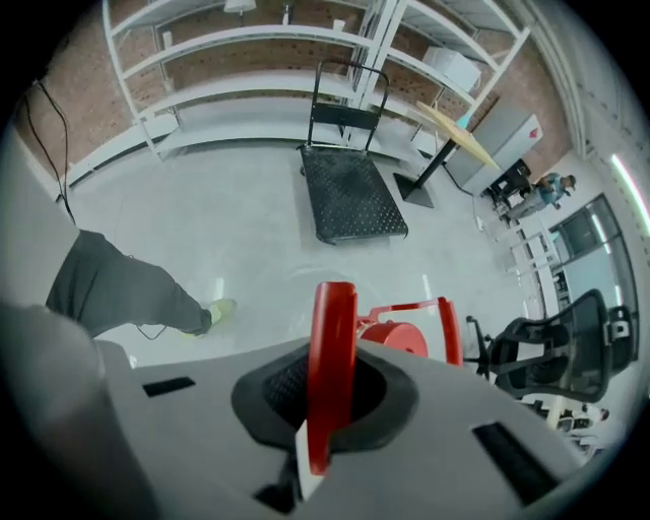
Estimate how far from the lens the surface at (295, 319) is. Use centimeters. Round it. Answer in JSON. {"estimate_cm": 80}
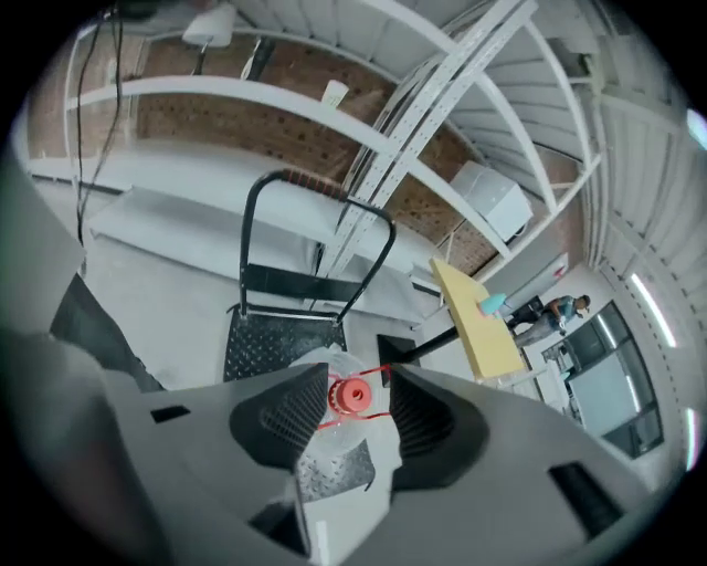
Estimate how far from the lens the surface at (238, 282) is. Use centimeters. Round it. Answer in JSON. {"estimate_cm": 101}
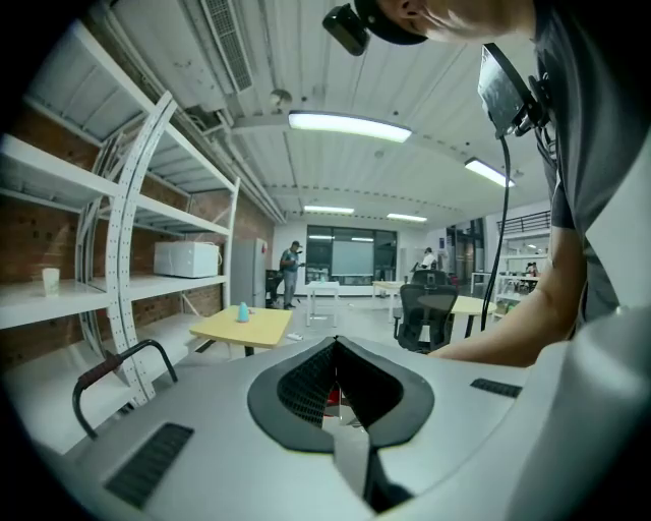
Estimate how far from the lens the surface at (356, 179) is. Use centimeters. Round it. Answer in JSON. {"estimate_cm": 296}
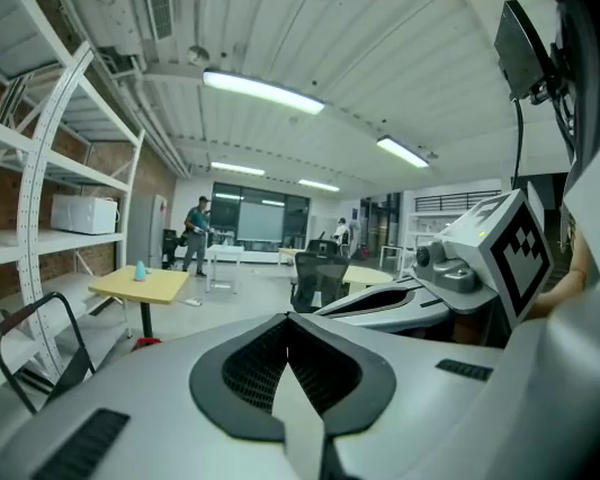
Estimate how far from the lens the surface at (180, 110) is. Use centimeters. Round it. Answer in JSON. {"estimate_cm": 187}
